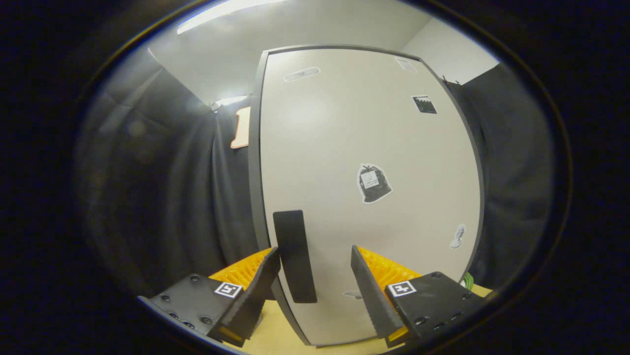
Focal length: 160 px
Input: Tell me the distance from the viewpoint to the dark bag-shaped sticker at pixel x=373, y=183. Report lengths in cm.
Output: 18 cm
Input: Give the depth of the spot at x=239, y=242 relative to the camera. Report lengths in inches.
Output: 27 in
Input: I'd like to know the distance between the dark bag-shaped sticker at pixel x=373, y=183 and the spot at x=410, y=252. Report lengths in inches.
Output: 5 in
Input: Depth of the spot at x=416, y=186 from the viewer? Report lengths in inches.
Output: 7 in
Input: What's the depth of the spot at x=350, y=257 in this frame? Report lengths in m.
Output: 0.17 m
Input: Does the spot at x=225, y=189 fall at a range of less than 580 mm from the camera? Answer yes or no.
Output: No
